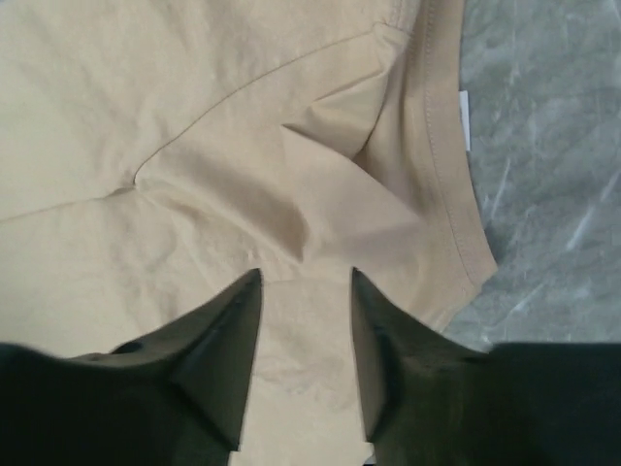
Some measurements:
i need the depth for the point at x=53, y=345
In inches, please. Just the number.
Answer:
13.9
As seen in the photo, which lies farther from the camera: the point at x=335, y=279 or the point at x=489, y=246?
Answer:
point at x=335, y=279
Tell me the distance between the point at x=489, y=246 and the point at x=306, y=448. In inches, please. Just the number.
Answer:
8.2
